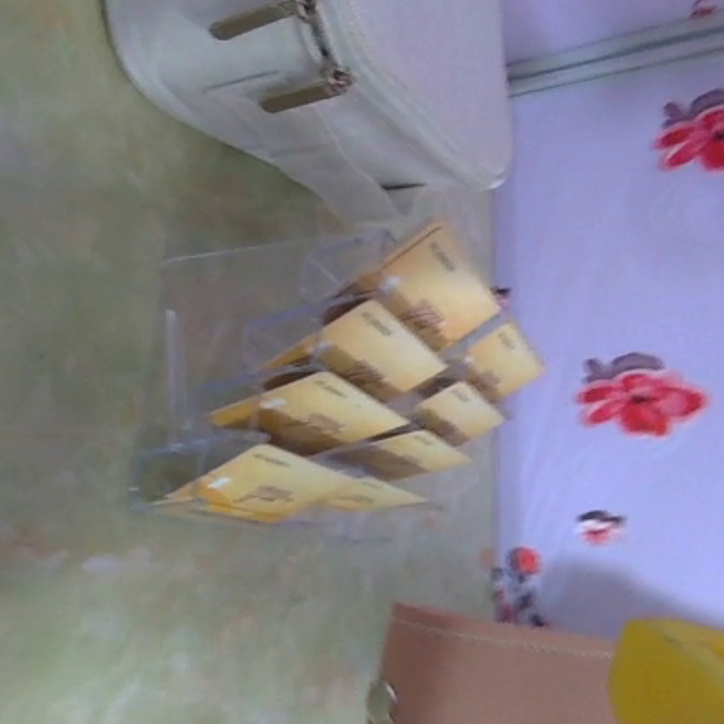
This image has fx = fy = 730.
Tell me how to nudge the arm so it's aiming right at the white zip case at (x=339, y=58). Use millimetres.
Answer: 19mm to the right / 48mm up
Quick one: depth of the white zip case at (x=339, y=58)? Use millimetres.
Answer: 249mm
